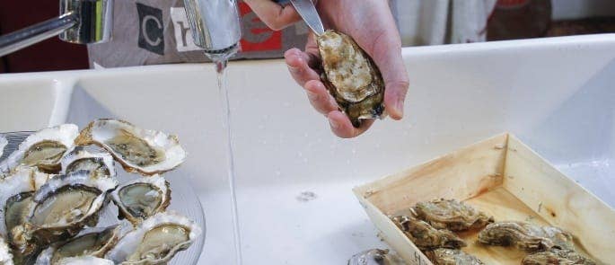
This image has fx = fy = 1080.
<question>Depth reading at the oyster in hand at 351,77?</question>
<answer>102.8 cm</answer>
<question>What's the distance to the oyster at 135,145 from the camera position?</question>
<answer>102.6 cm</answer>
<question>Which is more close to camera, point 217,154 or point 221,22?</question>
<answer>point 221,22</answer>
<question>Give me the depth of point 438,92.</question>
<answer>124.3 cm</answer>
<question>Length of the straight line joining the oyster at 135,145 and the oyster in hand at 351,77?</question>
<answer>21.7 cm</answer>
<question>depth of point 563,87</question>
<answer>127.2 cm</answer>
